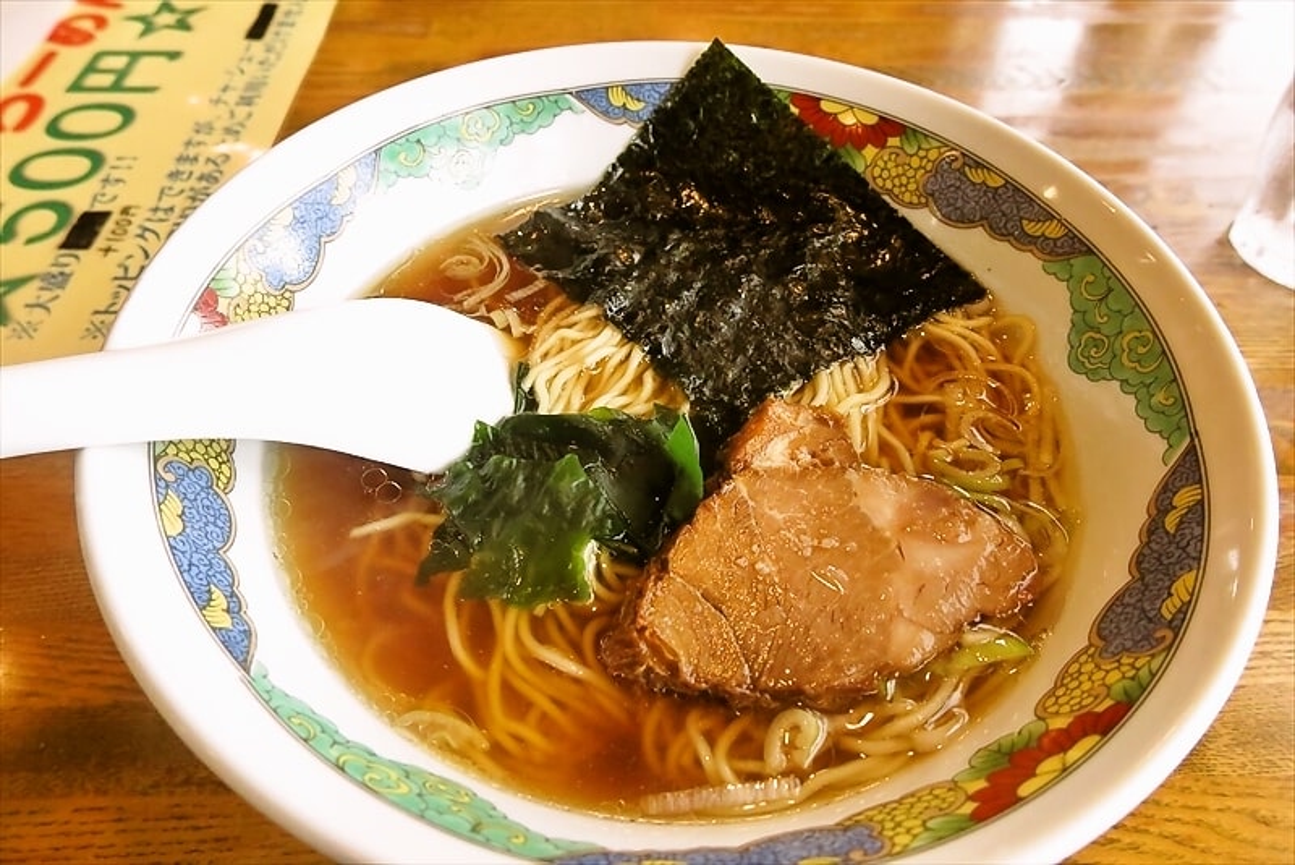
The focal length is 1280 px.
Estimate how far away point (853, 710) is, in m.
0.228
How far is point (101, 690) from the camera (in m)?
0.226
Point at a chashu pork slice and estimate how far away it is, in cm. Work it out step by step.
Location: (815, 575)
Opposite edges: (607, 634), (1012, 530)
Apparent size = √((1012 - 607)² + (634 - 530)²) = 418 px
Physical size ≈ 7.5 cm
Distance from the camera = focal length × physical size / apparent size = 1280 × 7.5 / 418 = 23.0 cm
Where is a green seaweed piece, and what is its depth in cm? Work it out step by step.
Location: (740, 248)
Opposite edges: (539, 209), (980, 297)
Apparent size = √((980 - 539)² + (297 - 209)²) = 450 px
Physical size ≈ 10.3 cm
Distance from the camera = focal length × physical size / apparent size = 1280 × 10.3 / 450 = 29.3 cm
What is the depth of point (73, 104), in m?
0.344
